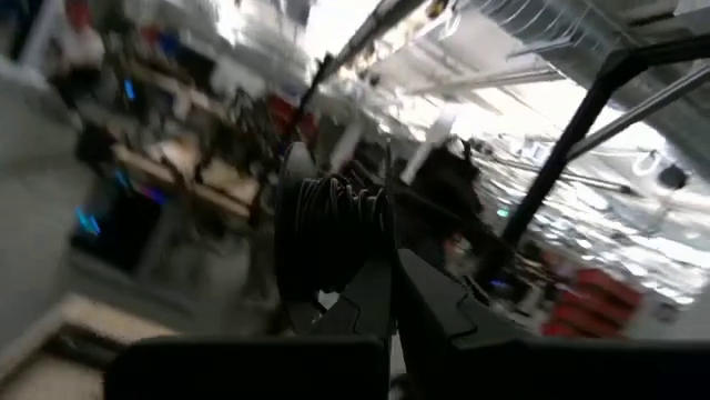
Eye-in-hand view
Along the camera's viewing axis, the point at <38, 312> is 1.65 m out.
As for the point at <457, 340> and the point at <234, 190>, the farther away is the point at <234, 190>.
The camera sees the point at <64, 227> at a depth of 2.30 m.
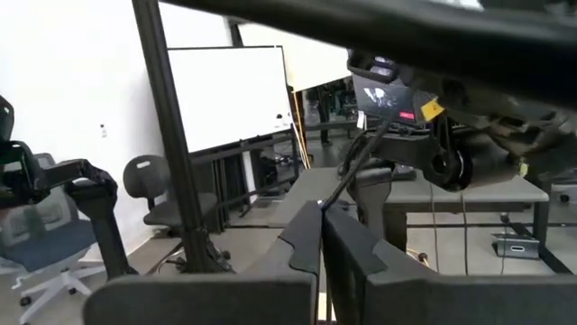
Along the camera's viewing axis, the point at <480, 230> is 2.39 m out.
As for the point at <56, 293> and the point at <392, 212>, the farther away is the point at <56, 293>.
The camera sees the point at <372, 273> at a depth of 0.06 m.
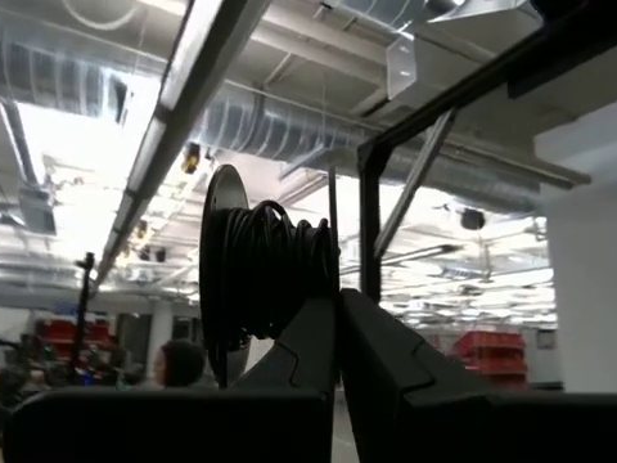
Along the camera's viewing axis, the point at <274, 50> is 2.54 m out.
As for the point at <34, 84> and the point at <320, 147>, the farther away is the point at <320, 147>.
The camera sees the point at <250, 242> at a depth of 0.12 m.
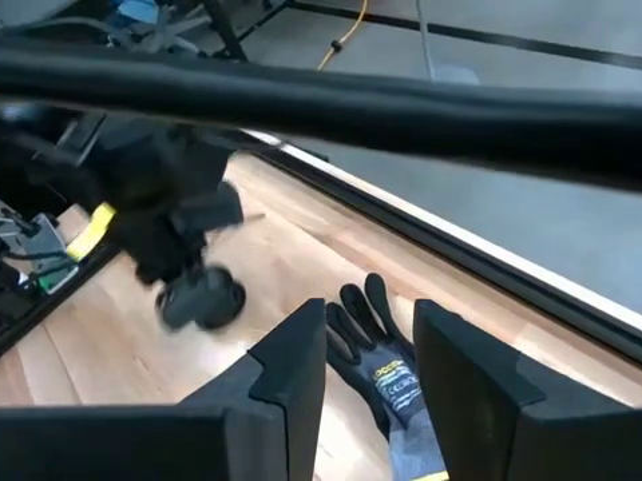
Along the camera's viewing axis, the point at <316, 234> is 0.51 m out.
As for the point at <463, 425> and the point at <181, 265>, the farther away is the point at <181, 265>.
The camera sees the point at <94, 197> at a depth of 0.32 m.
